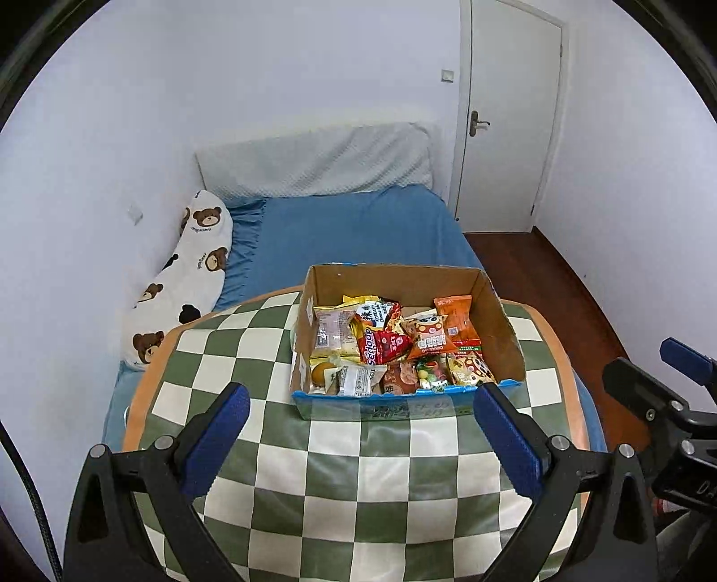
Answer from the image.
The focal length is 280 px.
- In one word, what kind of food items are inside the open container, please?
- Snacks
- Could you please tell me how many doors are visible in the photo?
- One door
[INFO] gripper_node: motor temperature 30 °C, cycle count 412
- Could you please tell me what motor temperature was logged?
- The logged motor temperature was 30 °C.
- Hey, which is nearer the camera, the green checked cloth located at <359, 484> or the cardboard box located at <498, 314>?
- The green checked cloth.
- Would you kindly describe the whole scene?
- The view shows a small room with white walls, a closed door and a bed with a blue cover. In front of the bed, an open cardboard box full of packaged snacks rests on a green and white checked surface. Dark gripper fingers with blue pads reach in from the bottom of the view.
